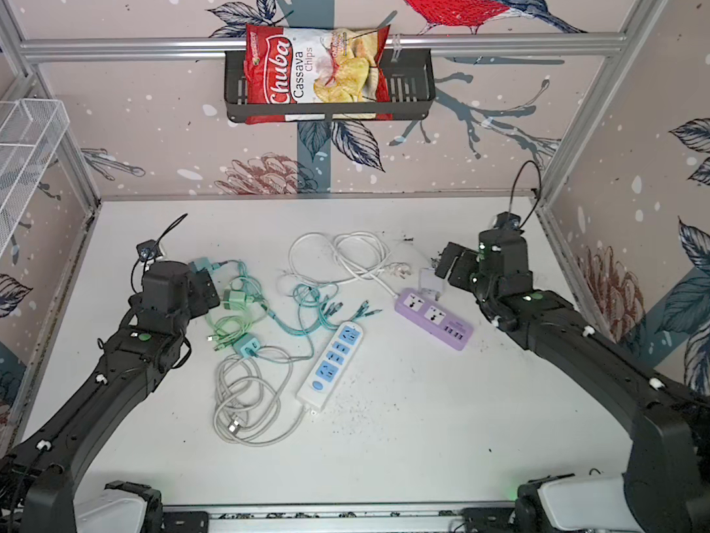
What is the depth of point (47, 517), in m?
0.401
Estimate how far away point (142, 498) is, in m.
0.639
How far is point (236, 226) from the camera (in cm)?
130.3
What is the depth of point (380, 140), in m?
1.186
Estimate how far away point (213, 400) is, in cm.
89.6
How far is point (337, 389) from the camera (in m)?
0.903
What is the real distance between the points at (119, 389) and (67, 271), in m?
0.723
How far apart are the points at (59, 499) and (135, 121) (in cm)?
87.8
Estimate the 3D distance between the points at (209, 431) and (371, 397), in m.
0.306
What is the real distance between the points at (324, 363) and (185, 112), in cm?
64.9
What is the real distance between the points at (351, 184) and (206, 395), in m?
0.668
